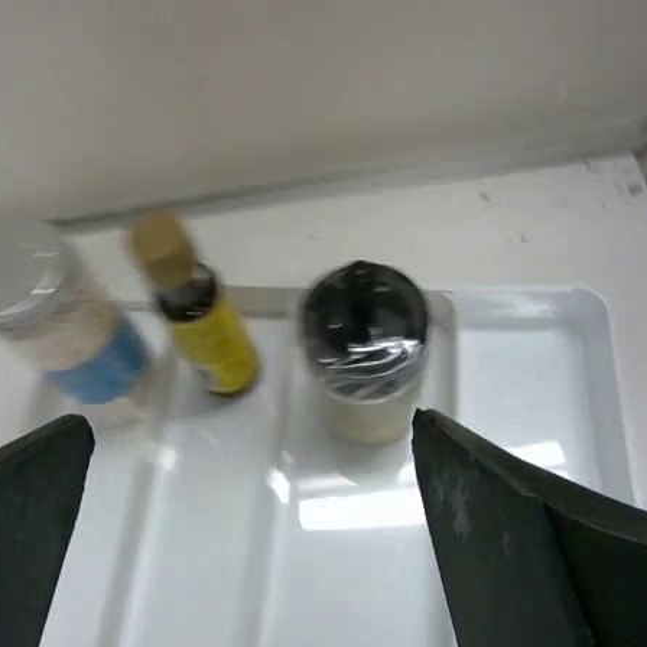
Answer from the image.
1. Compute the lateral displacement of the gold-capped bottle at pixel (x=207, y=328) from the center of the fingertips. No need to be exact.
3 centimetres left
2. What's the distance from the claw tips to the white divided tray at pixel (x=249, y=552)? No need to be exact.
around 21 centimetres
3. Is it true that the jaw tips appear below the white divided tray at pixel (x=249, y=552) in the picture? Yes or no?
no
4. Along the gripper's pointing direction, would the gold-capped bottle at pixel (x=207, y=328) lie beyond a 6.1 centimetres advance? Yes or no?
yes
